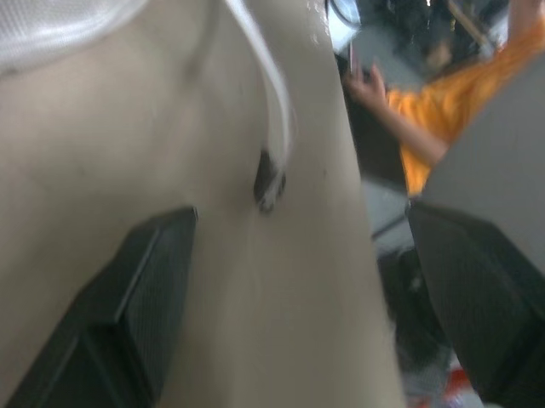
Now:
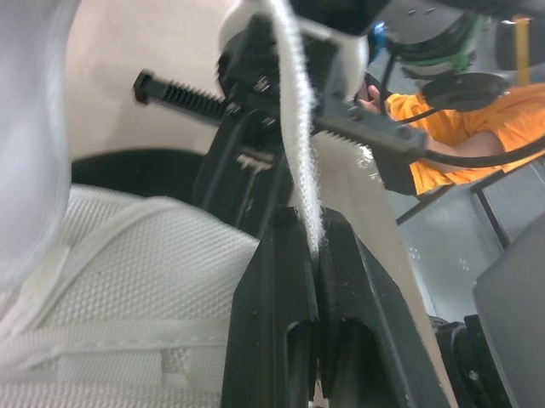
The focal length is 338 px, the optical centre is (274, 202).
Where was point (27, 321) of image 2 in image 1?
out of view
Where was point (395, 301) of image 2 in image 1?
on the gripper
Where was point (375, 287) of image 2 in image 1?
on the gripper
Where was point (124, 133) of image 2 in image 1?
out of view
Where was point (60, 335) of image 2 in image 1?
out of view
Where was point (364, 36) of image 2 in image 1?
out of view
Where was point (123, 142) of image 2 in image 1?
out of view
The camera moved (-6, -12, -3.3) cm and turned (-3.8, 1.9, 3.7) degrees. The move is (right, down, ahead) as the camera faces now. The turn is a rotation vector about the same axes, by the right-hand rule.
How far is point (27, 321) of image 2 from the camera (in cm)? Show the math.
Match in image 1: out of view, so can't triangulate
Depth by eye ≈ 7.2 cm
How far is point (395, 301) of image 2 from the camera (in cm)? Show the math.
Match in image 1: it moves with the camera, so can't triangulate
Depth by eye ≈ 6.2 cm
